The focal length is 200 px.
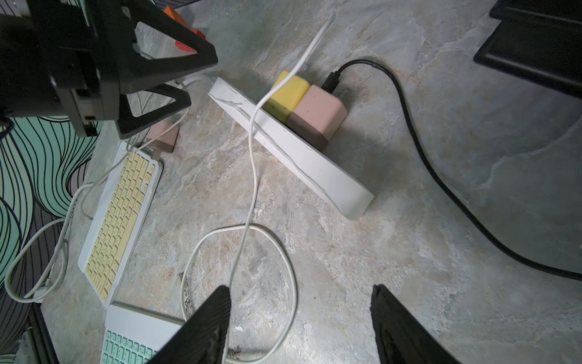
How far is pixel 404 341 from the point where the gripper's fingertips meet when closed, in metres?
0.04

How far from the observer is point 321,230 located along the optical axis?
0.627 ft

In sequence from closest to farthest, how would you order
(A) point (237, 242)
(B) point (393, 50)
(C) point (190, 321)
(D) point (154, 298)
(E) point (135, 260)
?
(C) point (190, 321), (B) point (393, 50), (A) point (237, 242), (D) point (154, 298), (E) point (135, 260)

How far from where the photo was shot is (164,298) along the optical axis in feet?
0.93

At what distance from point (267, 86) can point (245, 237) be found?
17.1 cm

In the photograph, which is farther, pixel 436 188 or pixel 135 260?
pixel 135 260

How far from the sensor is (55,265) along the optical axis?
0.49 m

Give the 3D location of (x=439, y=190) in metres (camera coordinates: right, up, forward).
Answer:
(0.108, -0.007, 0.154)

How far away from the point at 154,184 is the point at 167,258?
0.391 ft

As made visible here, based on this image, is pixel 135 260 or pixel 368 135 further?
pixel 135 260

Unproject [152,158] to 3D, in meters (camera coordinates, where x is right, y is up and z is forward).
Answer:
(-0.246, 0.035, 0.348)

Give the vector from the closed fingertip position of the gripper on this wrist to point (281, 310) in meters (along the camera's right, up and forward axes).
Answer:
(-0.015, -0.067, 0.102)

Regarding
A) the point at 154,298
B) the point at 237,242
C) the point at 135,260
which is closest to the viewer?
the point at 237,242

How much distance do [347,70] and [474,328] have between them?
216 mm

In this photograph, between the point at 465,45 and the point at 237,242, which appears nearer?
the point at 465,45

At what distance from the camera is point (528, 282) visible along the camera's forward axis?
12.5 cm

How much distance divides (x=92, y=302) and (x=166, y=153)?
306 mm

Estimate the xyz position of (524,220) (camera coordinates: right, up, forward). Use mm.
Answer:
(146, -24, 130)

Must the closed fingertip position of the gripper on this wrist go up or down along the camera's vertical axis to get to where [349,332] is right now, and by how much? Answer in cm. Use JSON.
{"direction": "down", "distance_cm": 6.5}

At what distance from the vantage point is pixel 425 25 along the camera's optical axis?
0.579ft

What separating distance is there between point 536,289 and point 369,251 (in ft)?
0.32

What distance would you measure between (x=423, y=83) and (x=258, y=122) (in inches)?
5.76

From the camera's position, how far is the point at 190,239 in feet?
0.91

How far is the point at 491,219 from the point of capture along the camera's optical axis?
0.451ft

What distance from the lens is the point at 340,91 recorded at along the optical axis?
0.20m

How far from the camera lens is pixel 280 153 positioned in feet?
0.58

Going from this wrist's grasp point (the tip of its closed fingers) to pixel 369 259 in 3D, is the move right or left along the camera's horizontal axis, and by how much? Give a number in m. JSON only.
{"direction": "right", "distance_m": 0.059}
